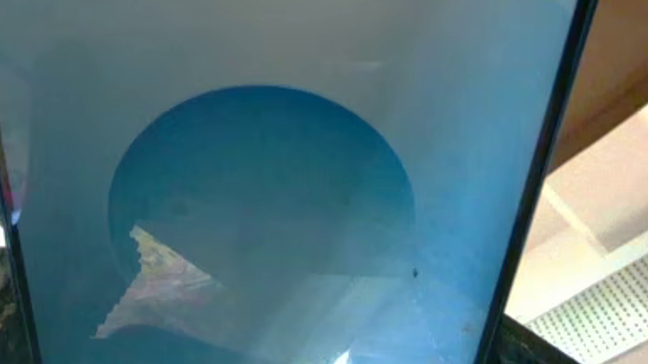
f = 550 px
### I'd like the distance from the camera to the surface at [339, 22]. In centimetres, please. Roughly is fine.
About 7 centimetres from the camera.

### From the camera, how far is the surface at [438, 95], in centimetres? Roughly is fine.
The depth is 7 centimetres.

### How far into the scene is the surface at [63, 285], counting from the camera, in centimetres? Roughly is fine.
It's 8 centimetres away.

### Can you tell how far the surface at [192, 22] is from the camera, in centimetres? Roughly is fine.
It's 7 centimetres away.

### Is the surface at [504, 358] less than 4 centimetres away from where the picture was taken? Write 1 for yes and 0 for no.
0

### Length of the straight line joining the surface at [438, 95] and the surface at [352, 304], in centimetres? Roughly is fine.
I get 4 centimetres.

